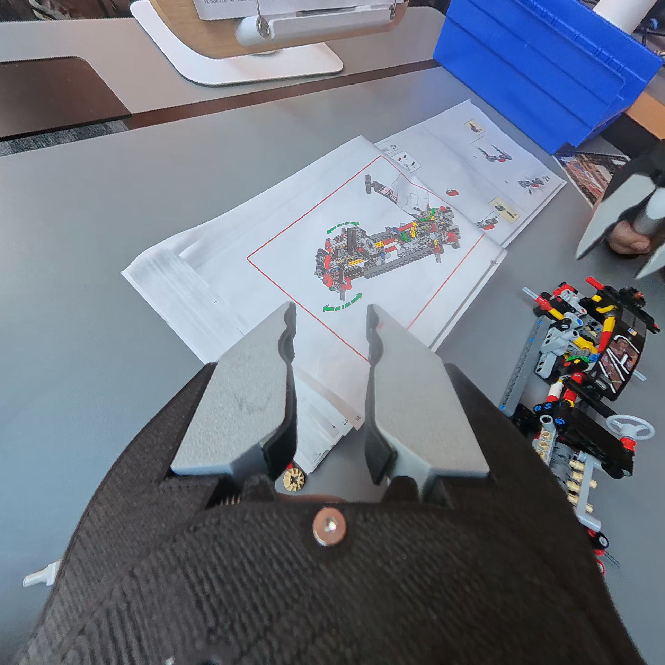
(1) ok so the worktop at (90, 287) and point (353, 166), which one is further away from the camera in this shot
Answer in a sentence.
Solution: Of the worktop at (90, 287) and point (353, 166), the more remote from the camera is point (353, 166).
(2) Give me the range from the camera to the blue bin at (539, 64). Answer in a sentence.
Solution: The blue bin at (539, 64) appears at a camera distance of 0.386 metres.
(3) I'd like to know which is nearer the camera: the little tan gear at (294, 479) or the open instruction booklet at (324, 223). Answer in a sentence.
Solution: Between the little tan gear at (294, 479) and the open instruction booklet at (324, 223), the one more in the foreground is the little tan gear.
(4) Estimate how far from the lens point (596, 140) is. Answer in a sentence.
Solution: From the viewpoint of this photo, point (596, 140) is 0.502 metres away.
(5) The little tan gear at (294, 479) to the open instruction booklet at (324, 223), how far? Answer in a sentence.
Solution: The Euclidean distance from the little tan gear at (294, 479) to the open instruction booklet at (324, 223) measures 0.204 metres.
